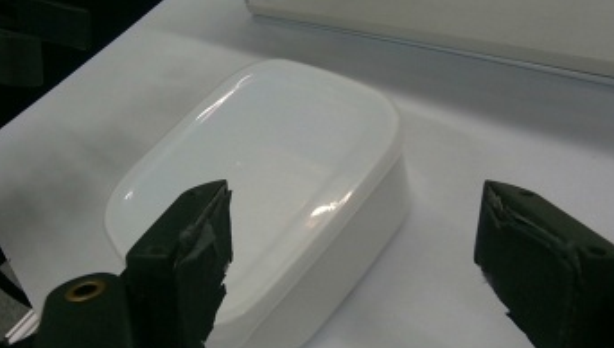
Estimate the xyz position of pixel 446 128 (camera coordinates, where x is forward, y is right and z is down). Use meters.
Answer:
(0.227, 0.082, -0.027)

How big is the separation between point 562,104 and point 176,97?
290 millimetres

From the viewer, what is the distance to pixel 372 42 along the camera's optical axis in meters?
0.297

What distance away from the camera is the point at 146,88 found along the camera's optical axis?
37.5 cm

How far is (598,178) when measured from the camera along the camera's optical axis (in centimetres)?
17.9

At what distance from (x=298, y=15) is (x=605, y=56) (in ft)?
0.734

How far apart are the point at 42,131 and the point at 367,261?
36.7cm

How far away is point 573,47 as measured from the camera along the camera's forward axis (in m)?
0.212

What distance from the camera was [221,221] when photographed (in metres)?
0.091

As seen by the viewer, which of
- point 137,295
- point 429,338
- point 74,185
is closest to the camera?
point 137,295

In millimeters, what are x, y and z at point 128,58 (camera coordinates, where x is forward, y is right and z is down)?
(427, -191, -124)

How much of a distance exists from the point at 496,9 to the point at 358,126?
0.525 feet

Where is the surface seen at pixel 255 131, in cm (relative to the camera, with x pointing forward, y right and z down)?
(18.5, -2.4, -2.0)

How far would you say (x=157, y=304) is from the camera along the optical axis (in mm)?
69

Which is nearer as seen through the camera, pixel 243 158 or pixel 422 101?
pixel 243 158

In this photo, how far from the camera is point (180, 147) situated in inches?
7.81

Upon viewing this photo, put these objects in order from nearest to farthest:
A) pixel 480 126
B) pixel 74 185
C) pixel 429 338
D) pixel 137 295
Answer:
pixel 137 295 → pixel 429 338 → pixel 480 126 → pixel 74 185

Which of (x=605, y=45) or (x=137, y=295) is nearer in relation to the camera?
(x=137, y=295)

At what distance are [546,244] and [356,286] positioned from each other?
0.130 metres

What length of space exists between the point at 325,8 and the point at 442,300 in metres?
0.248

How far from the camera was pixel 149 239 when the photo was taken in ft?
0.242

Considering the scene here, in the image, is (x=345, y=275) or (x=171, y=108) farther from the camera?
(x=171, y=108)

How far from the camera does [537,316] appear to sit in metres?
0.072
